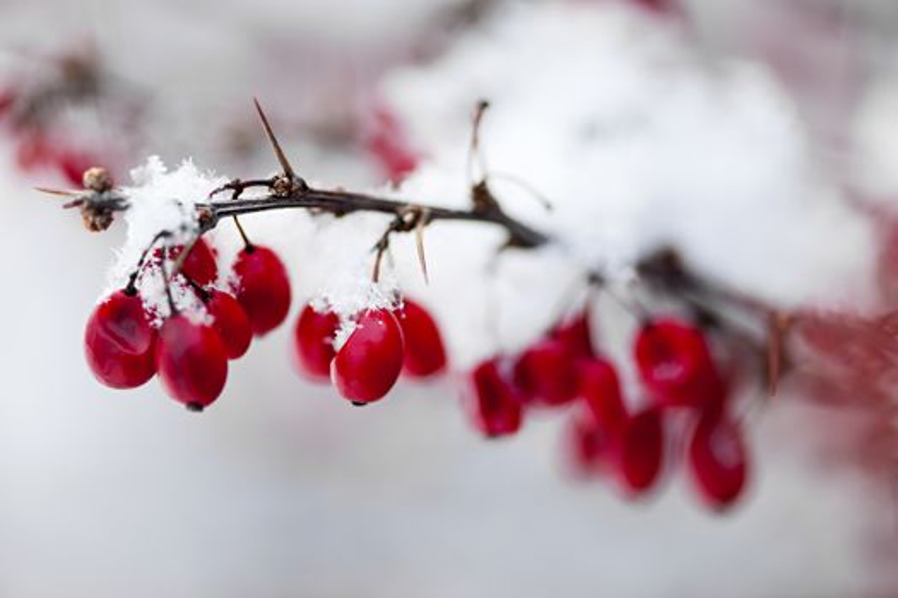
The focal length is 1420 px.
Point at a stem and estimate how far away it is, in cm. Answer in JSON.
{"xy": [375, 205], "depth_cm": 14.6}
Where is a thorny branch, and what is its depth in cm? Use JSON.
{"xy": [421, 214], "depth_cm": 14.6}
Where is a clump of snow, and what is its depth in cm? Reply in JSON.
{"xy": [156, 217], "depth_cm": 13.0}
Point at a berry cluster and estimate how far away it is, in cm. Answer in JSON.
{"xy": [245, 320], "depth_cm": 13.9}
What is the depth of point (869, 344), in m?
0.151
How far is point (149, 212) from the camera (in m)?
0.130
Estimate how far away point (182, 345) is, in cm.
13.1
